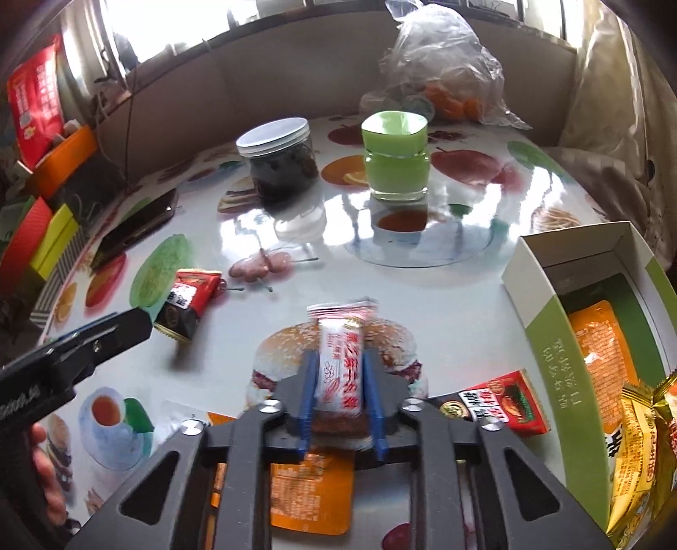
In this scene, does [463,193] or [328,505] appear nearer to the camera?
[328,505]

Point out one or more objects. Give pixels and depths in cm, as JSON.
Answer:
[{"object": "open green-and-white cardboard box", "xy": [550, 334], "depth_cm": 9.4}, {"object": "pink-and-white crinkled foil snack bar", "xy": [341, 360], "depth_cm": 11.3}, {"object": "glossy fruit-printed tablecloth", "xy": [444, 288], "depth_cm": 14.7}]

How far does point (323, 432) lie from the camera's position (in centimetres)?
10.2

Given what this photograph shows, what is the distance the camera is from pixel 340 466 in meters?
0.10

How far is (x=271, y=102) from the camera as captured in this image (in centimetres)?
37.3

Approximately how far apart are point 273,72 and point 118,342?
46.9 centimetres

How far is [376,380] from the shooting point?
94 mm

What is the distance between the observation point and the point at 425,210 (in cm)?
19.1

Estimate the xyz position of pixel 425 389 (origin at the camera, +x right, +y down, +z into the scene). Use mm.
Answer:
(43, 49, 116)

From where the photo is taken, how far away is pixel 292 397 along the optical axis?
85 mm

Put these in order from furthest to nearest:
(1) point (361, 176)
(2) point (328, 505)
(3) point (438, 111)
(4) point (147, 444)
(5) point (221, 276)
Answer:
(3) point (438, 111) > (1) point (361, 176) > (5) point (221, 276) > (4) point (147, 444) > (2) point (328, 505)

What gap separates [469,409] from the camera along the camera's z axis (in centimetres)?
8.6

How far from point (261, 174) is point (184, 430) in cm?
22.0

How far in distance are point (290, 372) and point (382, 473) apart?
0.07 m

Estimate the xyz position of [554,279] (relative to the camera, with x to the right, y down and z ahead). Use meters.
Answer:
(0.144, -0.006, 0.128)

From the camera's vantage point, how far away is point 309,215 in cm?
20.9

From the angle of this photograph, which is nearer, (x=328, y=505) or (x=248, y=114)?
(x=328, y=505)

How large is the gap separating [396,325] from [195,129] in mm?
518
